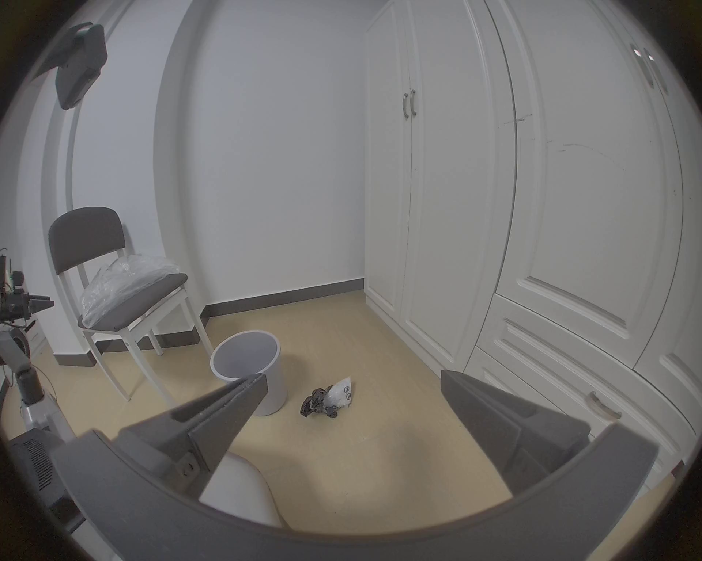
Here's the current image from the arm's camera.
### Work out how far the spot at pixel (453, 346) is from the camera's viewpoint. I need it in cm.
60.3 cm

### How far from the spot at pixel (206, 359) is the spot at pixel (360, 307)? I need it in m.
0.945 m

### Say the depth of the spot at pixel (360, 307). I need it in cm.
124.0 cm

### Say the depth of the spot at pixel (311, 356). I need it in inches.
33.0 in

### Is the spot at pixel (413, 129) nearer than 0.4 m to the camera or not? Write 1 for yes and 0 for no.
0

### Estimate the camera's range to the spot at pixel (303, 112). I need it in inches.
33.6 in

